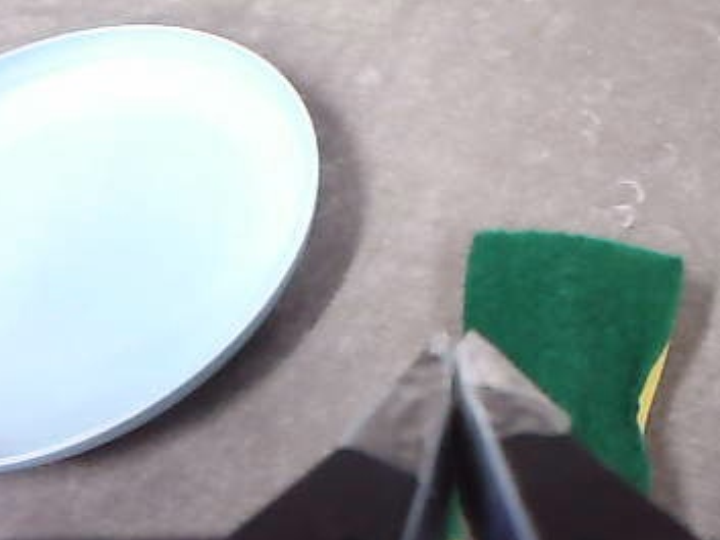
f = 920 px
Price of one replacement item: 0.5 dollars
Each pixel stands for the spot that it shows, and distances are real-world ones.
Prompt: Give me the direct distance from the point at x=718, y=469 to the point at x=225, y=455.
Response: 15.3 cm

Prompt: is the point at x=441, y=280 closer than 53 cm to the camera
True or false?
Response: true

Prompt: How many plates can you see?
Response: Just one

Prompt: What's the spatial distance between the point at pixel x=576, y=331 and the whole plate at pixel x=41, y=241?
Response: 21.2 cm

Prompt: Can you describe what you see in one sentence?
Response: A pale blue plate and a green and yellow sponge lie on a greyish surface, with the tips of my gripper in front.

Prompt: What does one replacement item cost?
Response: 0.5 dollars

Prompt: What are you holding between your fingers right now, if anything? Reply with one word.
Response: Nothing

